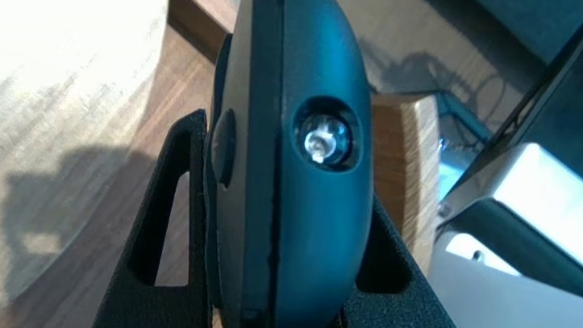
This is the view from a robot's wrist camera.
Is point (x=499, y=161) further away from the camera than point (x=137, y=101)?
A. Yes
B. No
A.
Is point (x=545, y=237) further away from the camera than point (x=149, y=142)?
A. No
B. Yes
B.
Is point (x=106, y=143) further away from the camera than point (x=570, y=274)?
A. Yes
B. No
B.
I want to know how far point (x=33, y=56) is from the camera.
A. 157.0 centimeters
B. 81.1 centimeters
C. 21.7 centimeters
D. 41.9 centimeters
C.
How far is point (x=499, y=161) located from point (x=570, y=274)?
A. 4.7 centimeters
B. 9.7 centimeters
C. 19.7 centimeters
B.
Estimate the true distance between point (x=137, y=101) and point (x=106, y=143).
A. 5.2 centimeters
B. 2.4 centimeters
B.
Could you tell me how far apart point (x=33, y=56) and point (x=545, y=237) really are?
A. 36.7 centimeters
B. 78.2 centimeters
A.
